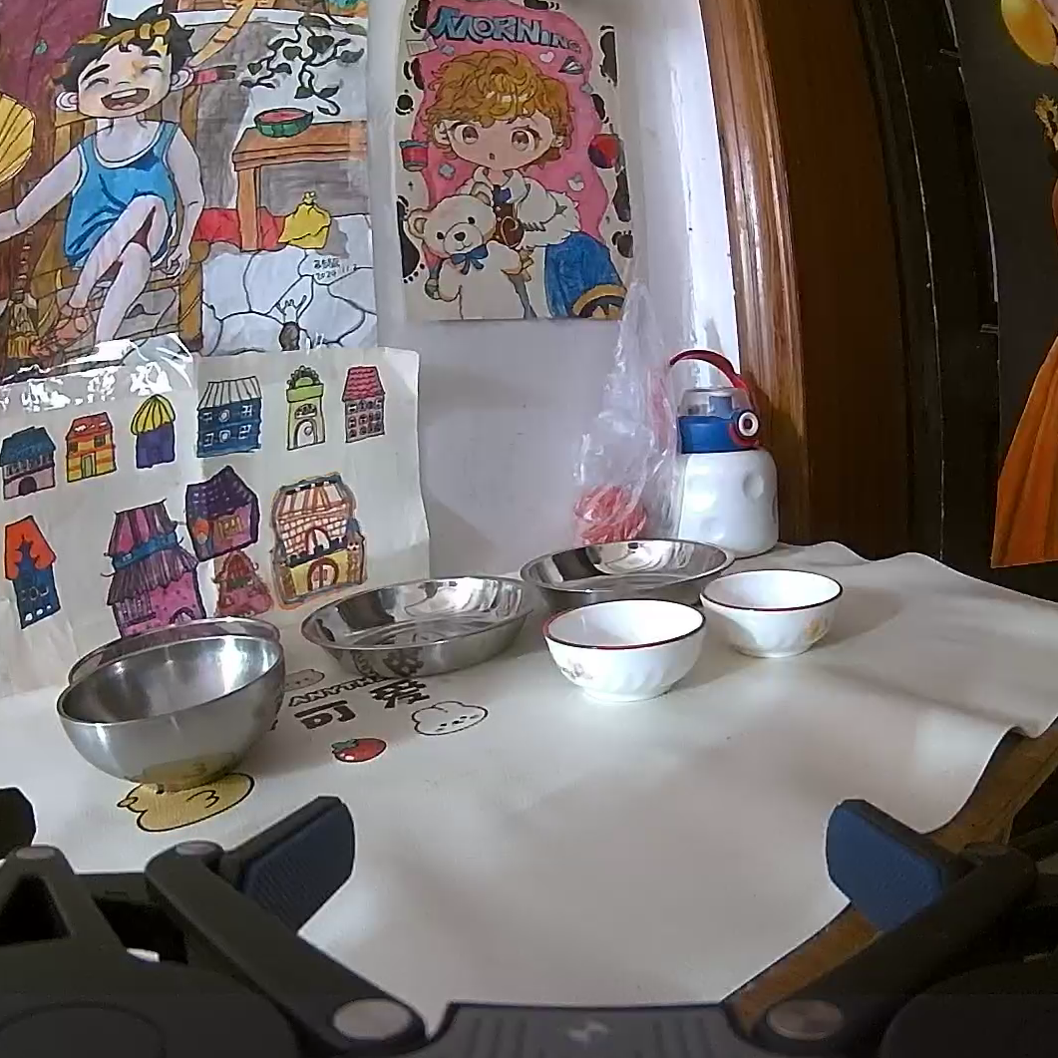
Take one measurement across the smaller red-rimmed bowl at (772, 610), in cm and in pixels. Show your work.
Actual size ≈ 7.4 cm
Edge pixels: (706, 613), (834, 613)
Apparent size = 834 - 706 = 128 px
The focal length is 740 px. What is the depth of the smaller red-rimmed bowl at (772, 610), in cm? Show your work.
Depth = focal length * actual size / apparent size = 740 * 7.4 / 128 = 42.8 cm
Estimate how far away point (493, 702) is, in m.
0.401
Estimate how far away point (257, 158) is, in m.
0.460
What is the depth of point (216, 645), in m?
0.359
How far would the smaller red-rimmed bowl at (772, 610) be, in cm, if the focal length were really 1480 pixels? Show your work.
Depth = focal length * actual size / apparent size = 1480 * 7.4 / 128 = 85.6 cm
